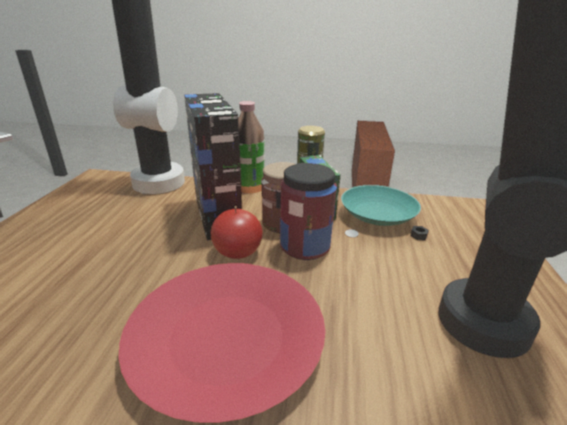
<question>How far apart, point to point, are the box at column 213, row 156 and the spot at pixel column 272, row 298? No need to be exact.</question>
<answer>22 centimetres</answer>
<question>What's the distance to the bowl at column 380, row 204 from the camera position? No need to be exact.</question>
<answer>70 centimetres</answer>
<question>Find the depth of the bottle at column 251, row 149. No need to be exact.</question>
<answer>70 centimetres</answer>
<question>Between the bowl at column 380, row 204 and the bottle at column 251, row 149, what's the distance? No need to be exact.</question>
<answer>28 centimetres</answer>
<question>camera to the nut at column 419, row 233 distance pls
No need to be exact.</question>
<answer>59 centimetres</answer>
